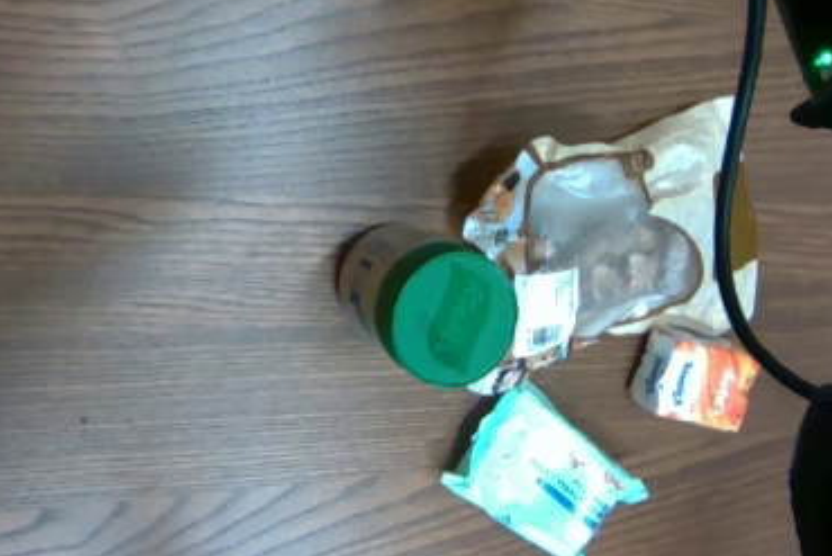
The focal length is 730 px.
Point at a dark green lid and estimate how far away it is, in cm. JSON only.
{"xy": [448, 314], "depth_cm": 33.8}
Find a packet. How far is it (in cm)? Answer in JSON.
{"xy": [538, 476], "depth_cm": 43.5}
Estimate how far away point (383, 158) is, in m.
0.412
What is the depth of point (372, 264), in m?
0.370
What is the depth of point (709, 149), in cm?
45.5
